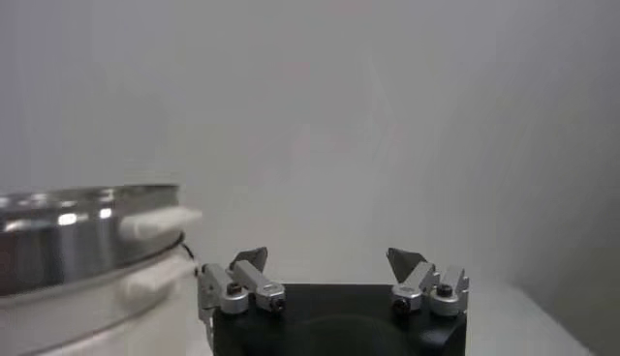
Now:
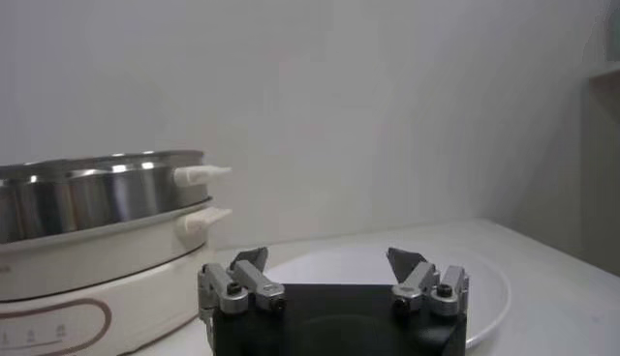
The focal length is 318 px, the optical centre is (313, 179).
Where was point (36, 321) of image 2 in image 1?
out of view
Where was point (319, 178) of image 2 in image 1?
[325, 214]
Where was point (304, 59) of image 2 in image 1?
[321, 78]
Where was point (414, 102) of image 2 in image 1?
[445, 138]
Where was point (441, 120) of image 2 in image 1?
[476, 163]
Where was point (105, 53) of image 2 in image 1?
[114, 56]
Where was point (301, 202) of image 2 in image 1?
[303, 238]
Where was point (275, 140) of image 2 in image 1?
[280, 166]
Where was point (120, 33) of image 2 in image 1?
[131, 36]
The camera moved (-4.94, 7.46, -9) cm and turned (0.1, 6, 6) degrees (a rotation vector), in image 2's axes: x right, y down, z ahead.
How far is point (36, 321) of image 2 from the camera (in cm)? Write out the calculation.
Same point in image 1: out of view, so can't triangulate
Depth by eye ≈ 30.7 cm
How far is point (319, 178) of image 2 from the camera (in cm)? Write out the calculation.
Same point in image 1: (325, 214)
Lens distortion: small
Corrected for the turn = (325, 214) rotated by (-0.1, -6, -6) degrees = (295, 215)
Shift in y = 215 - 178 = 37 px
Pixels from centre = 215 - 179 = 36 px
Depth = (focal length · move down - pixels from centre · move ahead) / shift = (318 · 7.46 - 36 · (-9)) / 37 = (2372.28 - (-324)) / 37 = 2696.28 / 37 = 72.9 cm
